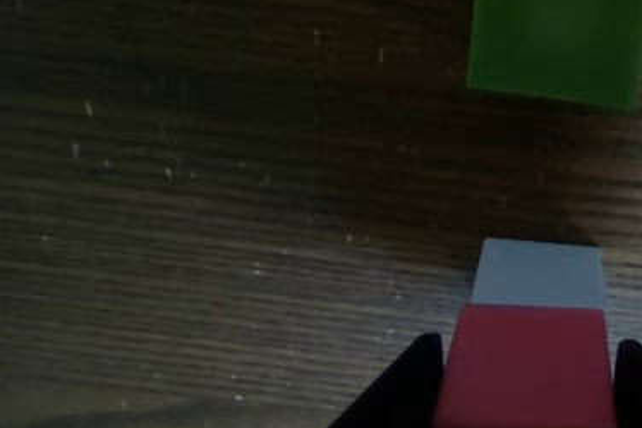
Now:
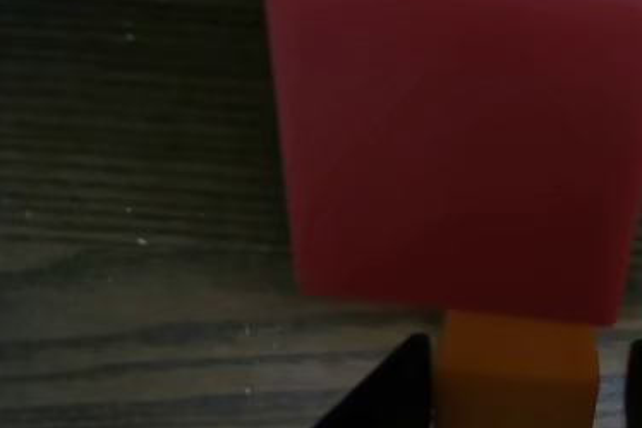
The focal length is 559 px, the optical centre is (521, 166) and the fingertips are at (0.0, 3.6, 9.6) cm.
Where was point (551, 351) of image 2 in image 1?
out of view
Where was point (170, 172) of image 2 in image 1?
[269, 355]
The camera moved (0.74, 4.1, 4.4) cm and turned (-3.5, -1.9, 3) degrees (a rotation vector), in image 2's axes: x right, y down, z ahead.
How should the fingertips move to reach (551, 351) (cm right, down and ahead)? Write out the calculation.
Same point in image 1: out of view, so can't triangulate
Depth by eye ~ 8.6 cm
Right of the camera = (x - centre x) * depth / focal length = (551 - 521) * 8.6 / 559 = 0.5 cm
Down from the camera = (y - centre y) * depth / focal length = (351 - 166) * 8.6 / 559 = 2.8 cm
From the fingertips = (right, down, depth) - fingertips = (0.5, 2.8, 8.6) - (0.0, 3.6, 9.6) = (0.5, -0.8, -1.0) cm
Between the fingers? maybe
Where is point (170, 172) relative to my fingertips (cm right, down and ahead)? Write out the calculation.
Same point in image 1: (269, 355)
Lens distortion: small
Corrected for the turn = (269, 355) rotated by (3.5, 1.9, -3) degrees = (304, 327)
Parallax in y = 327 - 172 = 155 px
Pixels from centre = 327 - 166 = 161 px
Depth = (focal length * move down - pixels from centre * move ahead) / parallax = (559 * 4.1 - 161 * 4.4) / 155 = (2291.9 - 708.4) / 155 = 1583.5 / 155 = 10.2 cm
Right of the camera = (x - centre x) * depth / focal length = (170 - 521) * 10.2 / 559 = -6.4 cm
Down from the camera = (y - centre y) * depth / focal length = (172 - 166) * 10.2 / 559 = 0.1 cm
From the fingertips = (right, down, depth) - fingertips = (-6.4, 0.1, 10.2) - (0.0, 3.6, 9.6) = (-6.4, -3.5, 0.6) cm
Between the fingers? no
